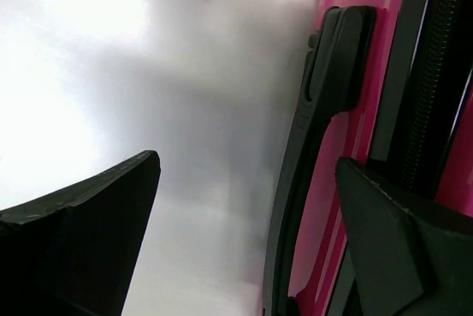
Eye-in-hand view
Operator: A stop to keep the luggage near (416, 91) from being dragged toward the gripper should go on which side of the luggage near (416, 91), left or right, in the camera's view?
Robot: left
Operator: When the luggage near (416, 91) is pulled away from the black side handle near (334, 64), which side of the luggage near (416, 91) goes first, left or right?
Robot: right
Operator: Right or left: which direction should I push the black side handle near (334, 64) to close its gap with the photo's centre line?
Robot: left
